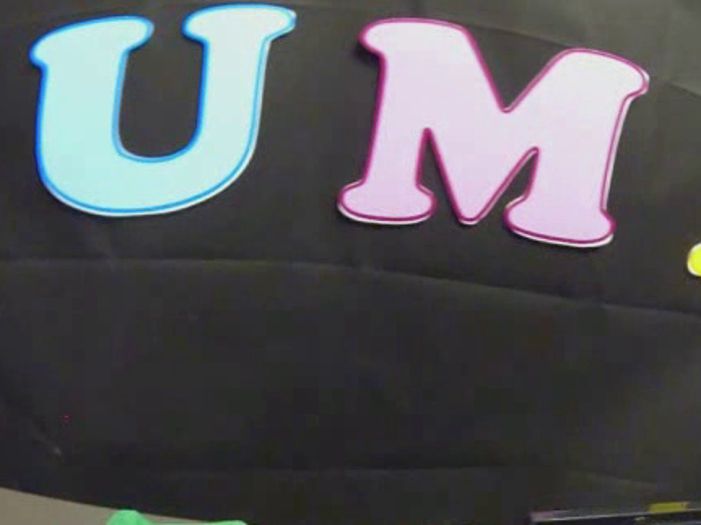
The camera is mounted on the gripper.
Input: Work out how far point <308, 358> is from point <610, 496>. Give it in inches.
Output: The distance is about 24.6 in.
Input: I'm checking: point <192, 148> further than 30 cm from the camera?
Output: yes
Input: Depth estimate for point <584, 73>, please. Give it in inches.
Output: It's 23.7 in away.
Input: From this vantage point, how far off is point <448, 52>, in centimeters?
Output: Depth: 59.4 cm.
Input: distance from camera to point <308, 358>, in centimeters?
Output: Close to 69.8 cm.
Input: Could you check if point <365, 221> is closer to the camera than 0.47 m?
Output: no
